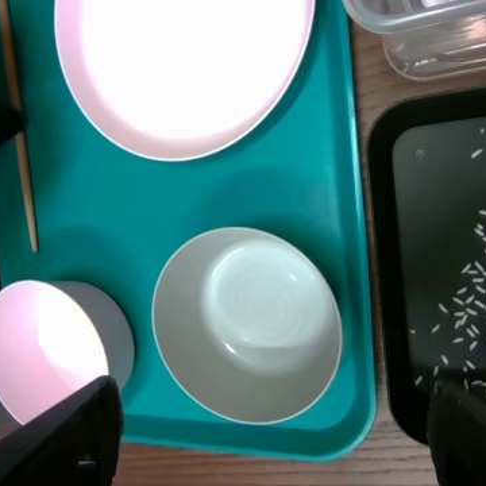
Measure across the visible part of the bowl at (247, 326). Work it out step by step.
Physical size ≈ 12.3 cm
Edges: (247, 228), (247, 423)
Apparent size = 423 − 228 = 195 px
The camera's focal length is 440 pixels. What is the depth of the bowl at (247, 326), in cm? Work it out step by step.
Distance from the camera = focal length × physical size ÷ apparent size = 440 × 12.3 ÷ 195 = 27.8 cm
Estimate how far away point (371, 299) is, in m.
0.275
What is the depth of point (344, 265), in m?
0.280
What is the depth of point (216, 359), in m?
0.304
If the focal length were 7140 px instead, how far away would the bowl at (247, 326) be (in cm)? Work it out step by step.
Distance from the camera = focal length × physical size ÷ apparent size = 7140 × 12.3 ÷ 195 = 450.4 cm
